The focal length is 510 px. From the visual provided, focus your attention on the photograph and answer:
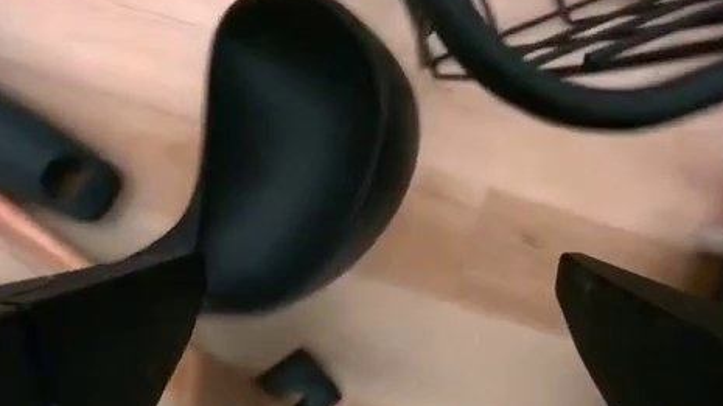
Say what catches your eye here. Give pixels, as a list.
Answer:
- black wire basket [585, 11]

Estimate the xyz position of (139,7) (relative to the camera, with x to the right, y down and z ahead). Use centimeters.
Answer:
(-7.3, -6.4, 16.0)

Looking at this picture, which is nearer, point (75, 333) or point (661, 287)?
point (75, 333)

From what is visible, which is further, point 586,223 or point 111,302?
point 586,223

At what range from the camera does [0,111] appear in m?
0.14

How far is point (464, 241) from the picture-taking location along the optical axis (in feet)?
0.58

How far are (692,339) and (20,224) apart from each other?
0.18 meters

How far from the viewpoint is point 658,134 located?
0.18 m

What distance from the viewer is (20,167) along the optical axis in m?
0.14

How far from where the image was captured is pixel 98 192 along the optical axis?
0.15 meters

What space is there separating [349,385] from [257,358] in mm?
33

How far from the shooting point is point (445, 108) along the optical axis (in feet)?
0.56

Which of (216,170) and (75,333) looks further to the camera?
(216,170)

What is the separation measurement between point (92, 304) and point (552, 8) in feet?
0.54

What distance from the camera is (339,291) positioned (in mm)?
174

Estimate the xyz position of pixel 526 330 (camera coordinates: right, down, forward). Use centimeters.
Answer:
(5.8, 4.5, 18.2)

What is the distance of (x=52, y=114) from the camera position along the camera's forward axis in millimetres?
160

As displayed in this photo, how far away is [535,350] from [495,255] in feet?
0.12
